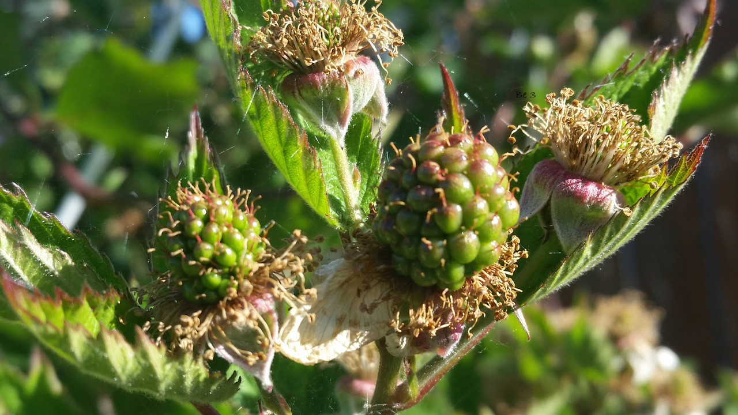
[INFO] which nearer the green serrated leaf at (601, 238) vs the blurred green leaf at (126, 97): The green serrated leaf
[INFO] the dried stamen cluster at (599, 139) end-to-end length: 1.5 cm
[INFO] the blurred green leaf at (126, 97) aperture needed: 2.5 cm
